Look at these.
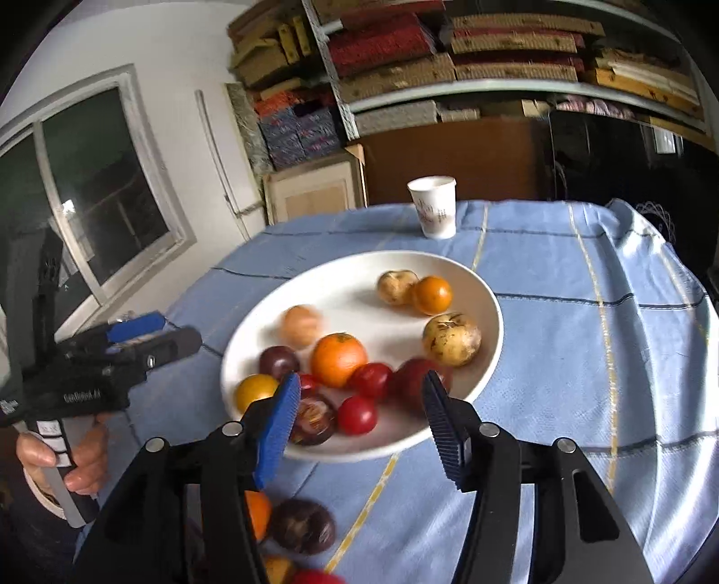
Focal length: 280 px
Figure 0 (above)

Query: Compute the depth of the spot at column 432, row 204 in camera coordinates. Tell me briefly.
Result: Approximately 373 mm.
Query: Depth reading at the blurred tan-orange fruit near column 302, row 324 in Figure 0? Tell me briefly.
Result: 252 mm, roughly.
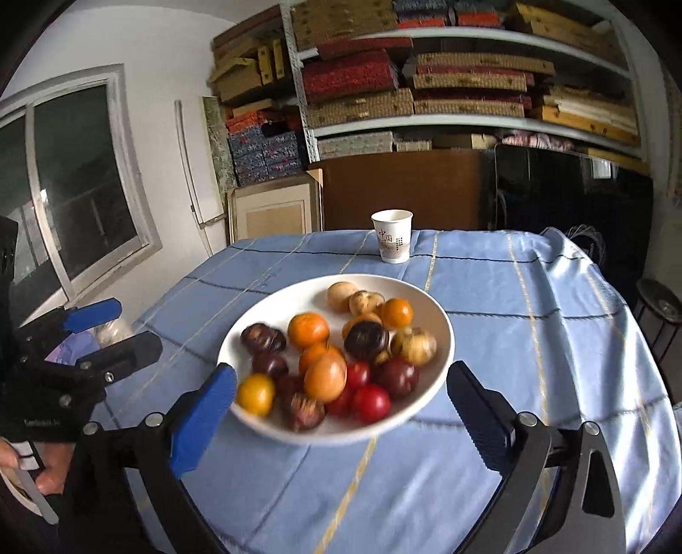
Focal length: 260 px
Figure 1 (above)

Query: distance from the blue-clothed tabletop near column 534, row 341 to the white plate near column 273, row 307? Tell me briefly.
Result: Just about 344 mm.
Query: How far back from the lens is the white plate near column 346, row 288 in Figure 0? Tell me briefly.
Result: The white plate near column 346, row 288 in Figure 0 sits about 337 mm away.
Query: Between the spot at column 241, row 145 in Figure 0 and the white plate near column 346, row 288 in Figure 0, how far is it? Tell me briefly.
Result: Straight line: 1519 mm.
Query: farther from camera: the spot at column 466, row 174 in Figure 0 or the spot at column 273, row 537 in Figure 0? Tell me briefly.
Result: The spot at column 466, row 174 in Figure 0, it's more distant.
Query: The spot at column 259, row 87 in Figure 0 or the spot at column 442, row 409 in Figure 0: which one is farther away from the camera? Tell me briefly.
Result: The more distant is the spot at column 259, row 87 in Figure 0.
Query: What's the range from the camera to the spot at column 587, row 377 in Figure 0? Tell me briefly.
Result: It's roughly 163 mm from the lens.
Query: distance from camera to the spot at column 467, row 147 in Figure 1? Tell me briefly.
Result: That's 1049 mm.
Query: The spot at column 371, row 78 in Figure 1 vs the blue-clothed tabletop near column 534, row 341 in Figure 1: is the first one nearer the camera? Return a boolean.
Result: false
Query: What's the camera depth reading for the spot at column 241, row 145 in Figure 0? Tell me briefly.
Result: That's 1325 mm.
